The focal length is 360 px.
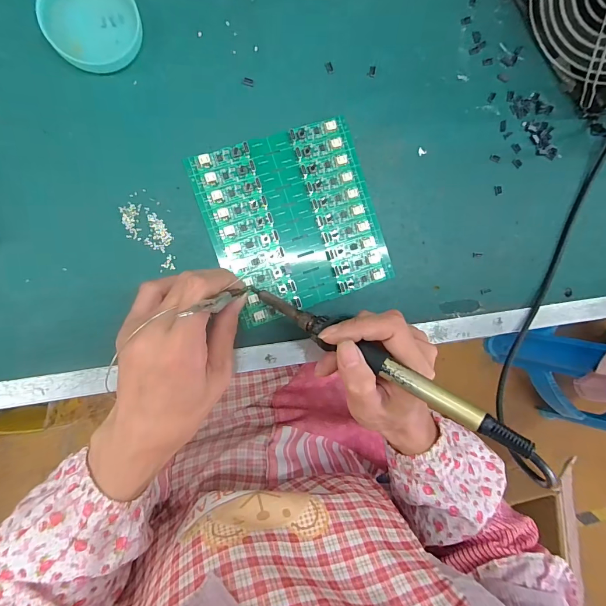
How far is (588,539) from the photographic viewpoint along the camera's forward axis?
1.39 meters

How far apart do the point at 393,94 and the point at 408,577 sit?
361 millimetres

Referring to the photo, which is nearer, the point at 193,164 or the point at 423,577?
the point at 423,577

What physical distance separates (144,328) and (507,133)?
1.117ft

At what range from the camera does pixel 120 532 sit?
0.24 m

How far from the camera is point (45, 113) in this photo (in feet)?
0.86

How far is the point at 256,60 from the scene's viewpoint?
0.29 metres

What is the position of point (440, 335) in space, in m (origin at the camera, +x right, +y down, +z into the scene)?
(0.121, 0.029, 0.318)

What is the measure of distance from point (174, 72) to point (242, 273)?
0.522ft

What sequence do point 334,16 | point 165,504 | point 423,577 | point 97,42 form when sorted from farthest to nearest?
point 165,504 > point 334,16 > point 97,42 > point 423,577

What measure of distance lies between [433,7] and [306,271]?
250 mm

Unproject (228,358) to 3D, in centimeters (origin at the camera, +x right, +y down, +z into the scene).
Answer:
(-5.1, 3.8, 24.7)

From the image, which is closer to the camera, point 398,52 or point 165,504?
point 398,52

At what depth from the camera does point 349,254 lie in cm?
30.4

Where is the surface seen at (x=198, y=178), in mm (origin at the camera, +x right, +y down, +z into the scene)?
(-81, -97, 281)

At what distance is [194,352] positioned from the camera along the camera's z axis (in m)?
0.21

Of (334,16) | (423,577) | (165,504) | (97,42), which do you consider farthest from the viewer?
(165,504)

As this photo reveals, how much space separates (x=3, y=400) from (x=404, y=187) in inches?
13.82

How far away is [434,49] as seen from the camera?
1.020 feet

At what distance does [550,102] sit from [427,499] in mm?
364

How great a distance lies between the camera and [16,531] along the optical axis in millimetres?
226

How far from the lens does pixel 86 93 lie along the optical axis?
266 mm

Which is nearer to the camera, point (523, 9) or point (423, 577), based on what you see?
point (423, 577)
